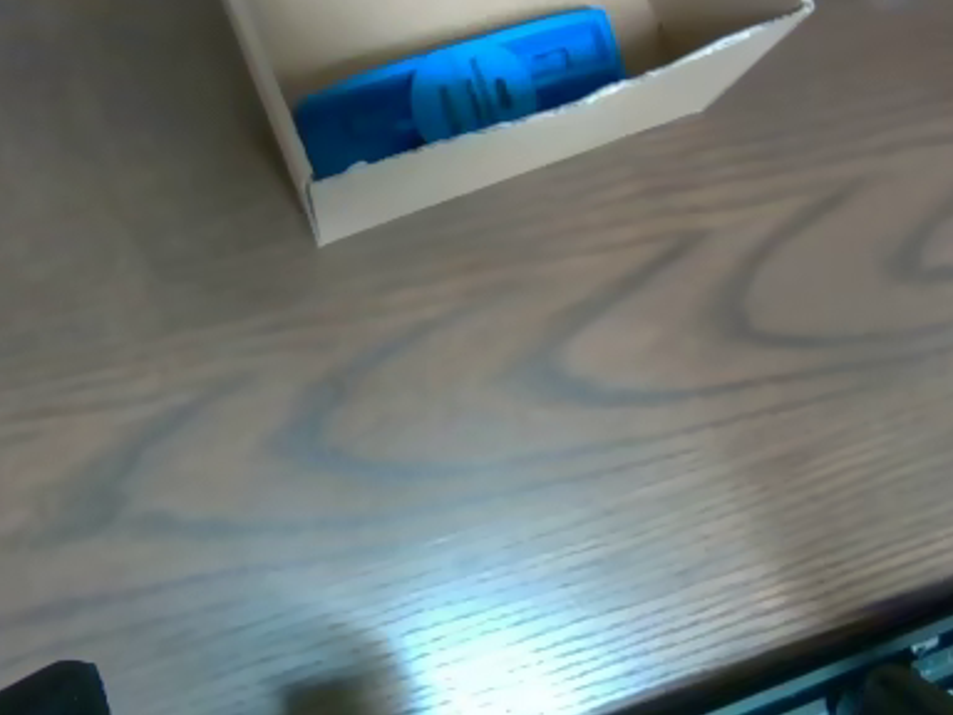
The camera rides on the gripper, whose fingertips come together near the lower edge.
(1) Give the horizontal offset in the image from the fingertips to the blue plastic block at x=524, y=70.
Solution: right by 2.3 centimetres
(2) Could you estimate how far the box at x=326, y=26 is from the fingertips of the gripper?
Solution: approx. 34.0 centimetres
(3) which way in the cam pic up or down so the jaws face the blue plastic block at x=524, y=70
Solution: up
